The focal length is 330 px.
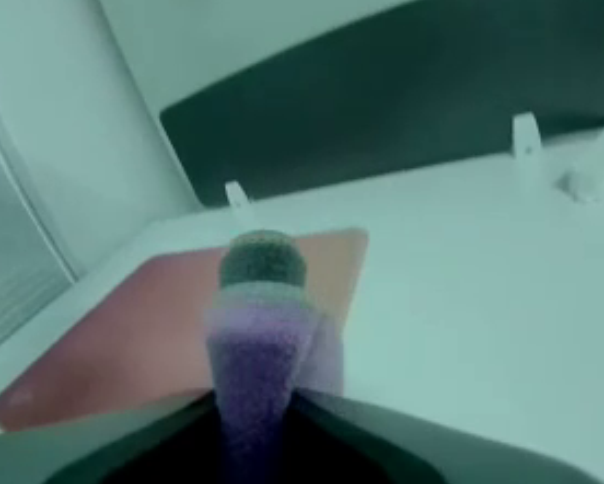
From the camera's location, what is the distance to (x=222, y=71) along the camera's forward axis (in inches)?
31.08

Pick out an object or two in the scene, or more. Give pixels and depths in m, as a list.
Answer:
- cloth [250, 447]: 0.090 m

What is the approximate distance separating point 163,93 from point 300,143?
55.1 cm

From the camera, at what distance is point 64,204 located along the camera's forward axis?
693mm

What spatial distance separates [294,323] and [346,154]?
1.766 ft

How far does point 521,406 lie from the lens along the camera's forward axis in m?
0.198

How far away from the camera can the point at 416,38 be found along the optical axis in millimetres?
446

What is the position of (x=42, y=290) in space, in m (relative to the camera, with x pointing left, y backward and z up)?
(0.620, -0.651, -0.124)

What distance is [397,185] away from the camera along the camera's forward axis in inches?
21.40

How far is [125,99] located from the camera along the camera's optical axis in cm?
88.7

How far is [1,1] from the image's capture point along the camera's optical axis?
51.3cm

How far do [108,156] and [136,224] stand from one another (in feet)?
0.705

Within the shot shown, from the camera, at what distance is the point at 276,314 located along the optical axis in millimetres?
91

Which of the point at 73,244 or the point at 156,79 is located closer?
the point at 73,244

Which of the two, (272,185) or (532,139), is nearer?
(532,139)

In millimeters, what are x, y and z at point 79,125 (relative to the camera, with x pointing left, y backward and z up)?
(596, -742, 315)

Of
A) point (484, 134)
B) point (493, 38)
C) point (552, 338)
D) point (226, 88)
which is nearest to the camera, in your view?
point (552, 338)

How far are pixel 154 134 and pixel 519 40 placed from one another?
39.27 inches
